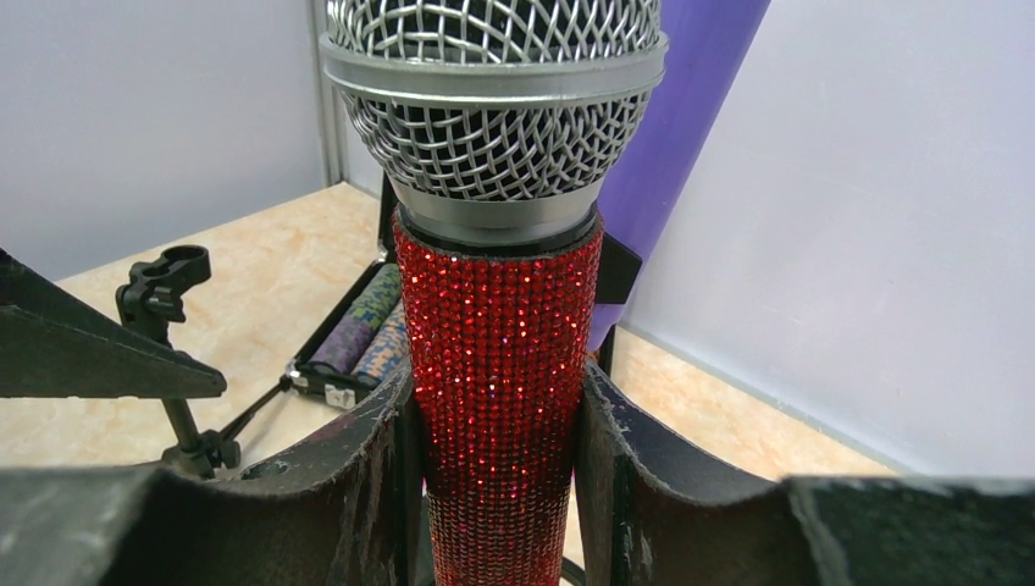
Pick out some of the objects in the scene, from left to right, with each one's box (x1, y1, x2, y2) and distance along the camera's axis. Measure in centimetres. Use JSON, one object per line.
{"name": "black microphone stand", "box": [116, 245, 287, 479], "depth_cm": 31.7}
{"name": "black open case", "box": [286, 176, 615, 409], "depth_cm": 48.1}
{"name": "glittery microphone sleeve", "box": [320, 0, 668, 586], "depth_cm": 6.8}
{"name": "purple cylinder", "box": [590, 0, 769, 349], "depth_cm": 17.0}

